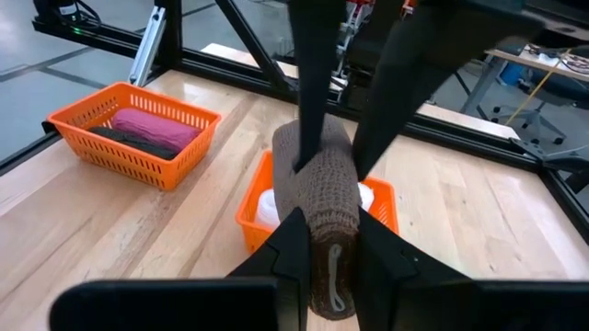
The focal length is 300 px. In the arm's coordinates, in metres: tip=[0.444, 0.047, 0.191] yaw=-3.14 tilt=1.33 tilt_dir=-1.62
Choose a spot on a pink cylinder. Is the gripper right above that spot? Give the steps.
Pink cylinder: at (152, 124)
Spot straight below the gripper: (324, 219)
Error right in the image ~ -0.169 m
Error up in the image ~ 0.255 m
Image right, in the arm's axes = (cos(yaw), sin(yaw)) = (cos(-3.14), sin(-3.14)) = (-1.000, -0.002)
Image up, in the arm's axes = (-sin(yaw), cos(yaw)) = (0.002, -1.000)
Move = error right * image right + error up * image up = -0.169 * (-1.000, -0.002) + 0.255 * (0.002, -1.000) = (0.170, -0.255) m
Target = tip + move = (0.444, 0.047) + (0.170, -0.255) = (0.614, -0.208) m
Length of the move = sqrt(0.170**2 + (-0.255)**2) = 0.306 m
Lined up (within 0.02 m)? 0.306 >= 0.02, so no
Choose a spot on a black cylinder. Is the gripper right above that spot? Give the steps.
Black cylinder: at (139, 141)
Spot straight below the gripper: (324, 219)
Error right in the image ~ -0.173 m
Error up in the image ~ 0.226 m
Image right, in the arm's axes = (cos(yaw), sin(yaw)) = (cos(-3.14), sin(-3.14)) = (-1.000, -0.002)
Image up, in the arm's axes = (-sin(yaw), cos(yaw)) = (0.002, -1.000)
Move = error right * image right + error up * image up = -0.173 * (-1.000, -0.002) + 0.226 * (0.002, -1.000) = (0.173, -0.226) m
Target = tip + move = (0.444, 0.047) + (0.173, -0.226) = (0.617, -0.179) m
Length of the move = sqrt(0.173**2 + (-0.226)**2) = 0.285 m
Lined up (within 0.02 m)? 0.285 >= 0.02, so no
